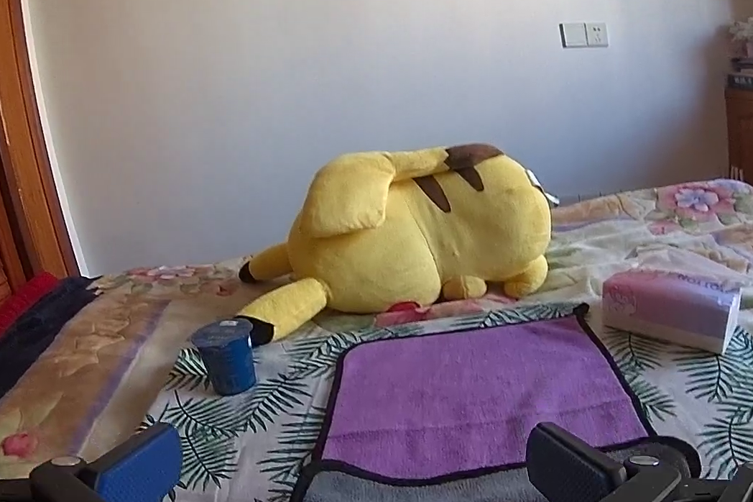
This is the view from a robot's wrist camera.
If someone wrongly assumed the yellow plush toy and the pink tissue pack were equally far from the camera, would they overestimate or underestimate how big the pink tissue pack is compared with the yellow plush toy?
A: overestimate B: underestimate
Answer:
A
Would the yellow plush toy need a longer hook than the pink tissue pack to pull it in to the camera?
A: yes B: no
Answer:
A
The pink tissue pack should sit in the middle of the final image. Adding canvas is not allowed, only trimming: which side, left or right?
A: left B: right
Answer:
A
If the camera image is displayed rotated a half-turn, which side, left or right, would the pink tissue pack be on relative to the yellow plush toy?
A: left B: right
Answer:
A
